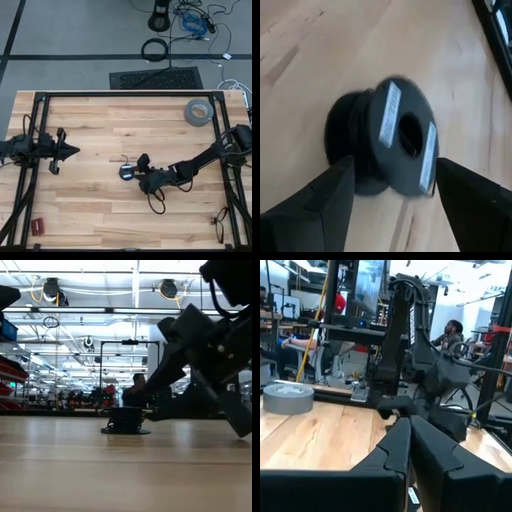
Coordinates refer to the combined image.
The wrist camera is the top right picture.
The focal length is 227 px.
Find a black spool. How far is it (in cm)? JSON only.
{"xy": [392, 136], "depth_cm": 11.1}
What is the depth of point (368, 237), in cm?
13.4
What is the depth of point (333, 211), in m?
0.070
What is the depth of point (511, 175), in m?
0.428
